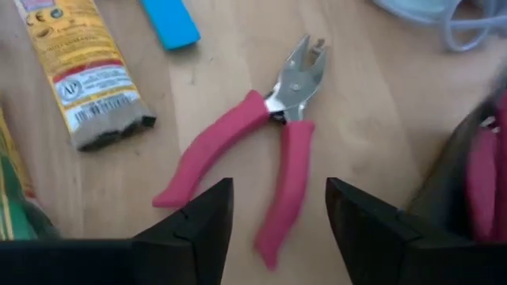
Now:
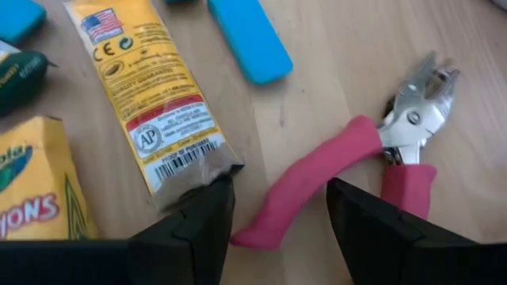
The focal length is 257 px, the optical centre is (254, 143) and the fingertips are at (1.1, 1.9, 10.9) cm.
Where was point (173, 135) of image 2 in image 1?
[92, 88]
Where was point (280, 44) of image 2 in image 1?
[189, 19]
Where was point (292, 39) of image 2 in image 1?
[205, 19]
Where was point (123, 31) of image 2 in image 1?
[54, 3]
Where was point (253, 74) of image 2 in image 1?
[167, 43]
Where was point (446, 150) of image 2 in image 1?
[326, 108]
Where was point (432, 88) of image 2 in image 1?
[308, 62]
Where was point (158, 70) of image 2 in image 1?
[83, 36]
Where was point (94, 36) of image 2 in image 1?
[28, 4]
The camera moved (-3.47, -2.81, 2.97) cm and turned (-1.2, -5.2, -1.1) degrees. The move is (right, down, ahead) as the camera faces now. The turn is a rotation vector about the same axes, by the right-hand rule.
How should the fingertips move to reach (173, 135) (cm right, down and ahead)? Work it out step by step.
Match in image 1: (92, 88)
Lens distortion: small
Corrected for the turn = (92, 88) rotated by (1.2, 5.2, 1.1) degrees = (123, 83)
Shift in y = 83 - 135 = -52 px
Pixels from centre = 83 - 143 = -60 px
Depth = (focal length * move down - pixels from centre * move ahead) / shift = (257 * (-2.81) - (-60) * 2.97) / (-52) = (-722.17 - (-178.2)) / (-52) = -543.97 / (-52) = 10.5 cm
Right of the camera = (x - centre x) * depth / focal length = (173 - 254) * 10.5 / 257 = -3.3 cm
Down from the camera = (y - centre y) * depth / focal length = (135 - 143) * 10.5 / 257 = -0.3 cm
Offset = (right, down, depth) - fingertips = (-3.3, -0.3, 10.5) - (1.1, 1.9, 10.9) = (-4.4, -2.2, -0.4) cm
Between the fingers? no
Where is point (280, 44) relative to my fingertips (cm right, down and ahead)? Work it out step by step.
Match in image 1: (189, 19)
Lens distortion: small
Corrected for the turn = (189, 19) rotated by (1.2, 5.2, 1.1) degrees = (215, 14)
Shift in x = 215 - 280 = -65 px
Pixels from centre = 215 - 254 = -39 px
Depth = (focal length * move right - pixels from centre * move ahead) / shift = (257 * (-3.47) - (-39) * 2.97) / (-65) = (-891.79 - (-115.83)) / (-65) = -775.96 / (-65) = 11.9 cm
Right of the camera = (x - centre x) * depth / focal length = (280 - 254) * 11.9 / 257 = 1.2 cm
Down from the camera = (y - centre y) * depth / focal length = (44 - 143) * 11.9 / 257 = -4.6 cm
Offset = (right, down, depth) - fingertips = (1.2, -4.6, 11.9) - (1.1, 1.9, 10.9) = (0.1, -6.5, 1.0) cm
Between the fingers? no
